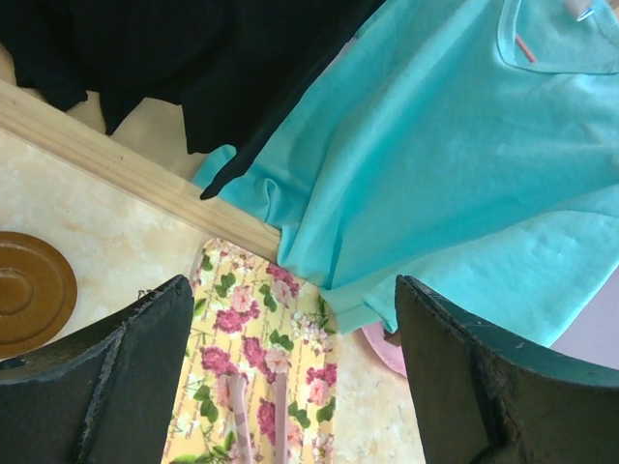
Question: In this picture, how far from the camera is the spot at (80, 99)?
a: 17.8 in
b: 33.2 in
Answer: a

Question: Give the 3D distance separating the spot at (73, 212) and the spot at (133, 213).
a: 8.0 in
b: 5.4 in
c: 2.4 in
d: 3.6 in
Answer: c

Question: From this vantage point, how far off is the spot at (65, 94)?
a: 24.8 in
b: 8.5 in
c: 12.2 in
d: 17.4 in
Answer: d

